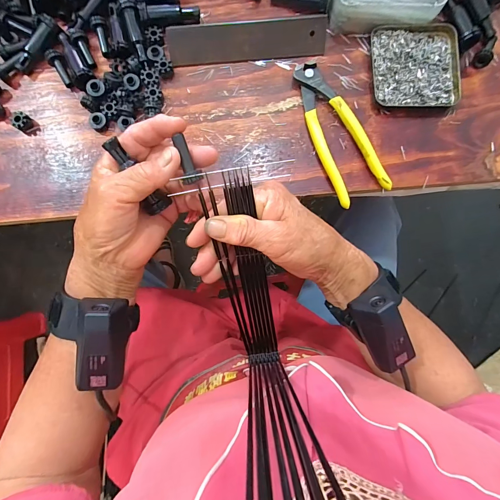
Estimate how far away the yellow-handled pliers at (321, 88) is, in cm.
32.0
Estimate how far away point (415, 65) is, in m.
0.324
